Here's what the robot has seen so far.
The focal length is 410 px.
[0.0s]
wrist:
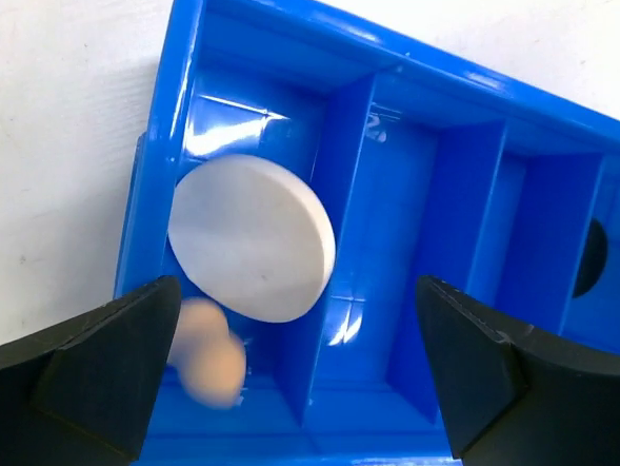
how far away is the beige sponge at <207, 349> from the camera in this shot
approx. 194 mm
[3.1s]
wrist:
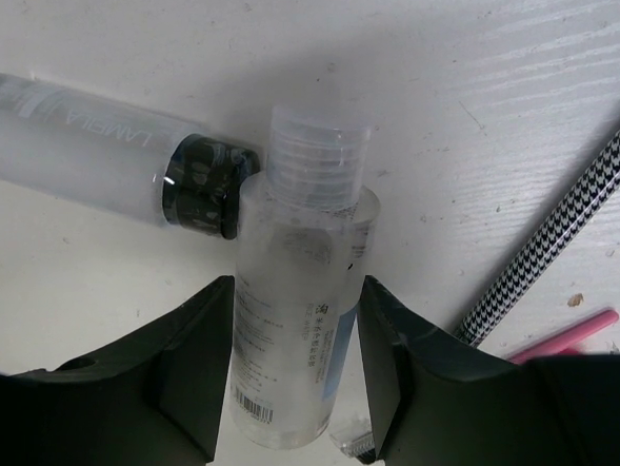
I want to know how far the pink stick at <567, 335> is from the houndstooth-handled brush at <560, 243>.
approx. 39 mm
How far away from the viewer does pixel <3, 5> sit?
approx. 140 mm
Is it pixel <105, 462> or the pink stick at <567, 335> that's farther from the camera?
the pink stick at <567, 335>
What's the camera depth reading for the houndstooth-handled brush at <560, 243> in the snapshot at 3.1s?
approx. 126 mm
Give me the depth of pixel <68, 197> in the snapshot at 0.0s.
approx. 211 mm
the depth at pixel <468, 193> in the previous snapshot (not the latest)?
approx. 241 mm
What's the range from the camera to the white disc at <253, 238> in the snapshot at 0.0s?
approx. 208 mm
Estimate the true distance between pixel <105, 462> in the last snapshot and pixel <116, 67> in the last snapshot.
approx. 126 mm
